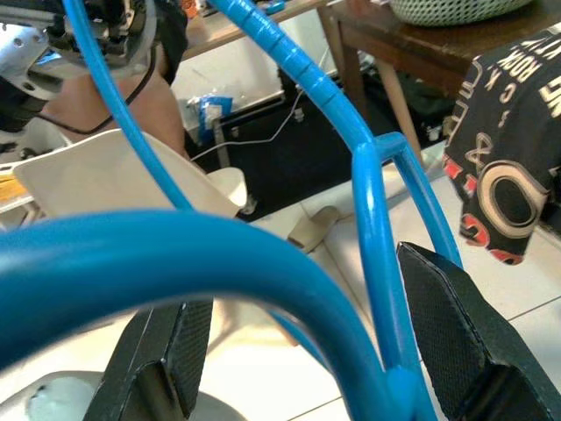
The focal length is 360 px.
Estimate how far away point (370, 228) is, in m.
0.075
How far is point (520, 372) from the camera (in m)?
0.061
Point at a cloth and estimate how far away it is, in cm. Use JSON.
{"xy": [503, 148], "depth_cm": 41.1}
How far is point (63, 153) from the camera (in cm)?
59.7
